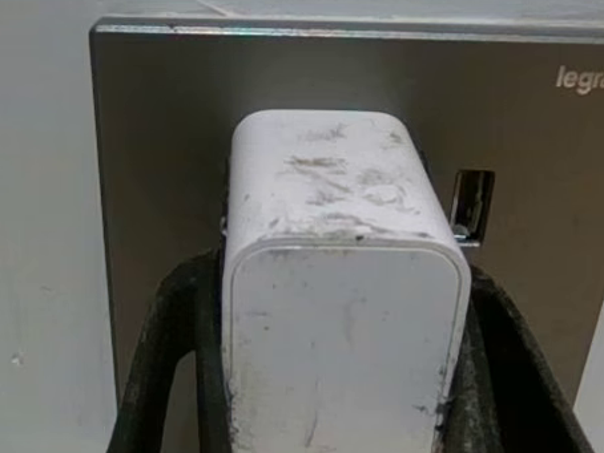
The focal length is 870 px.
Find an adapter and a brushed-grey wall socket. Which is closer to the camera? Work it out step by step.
Adapter: pixel (346, 363), depth ≈ 11.1 cm
Brushed-grey wall socket: pixel (172, 136), depth ≈ 14.2 cm
Compare the depths: 11.1 < 14.2
Answer: adapter
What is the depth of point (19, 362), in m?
0.176
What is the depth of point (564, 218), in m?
0.150
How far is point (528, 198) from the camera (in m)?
0.148
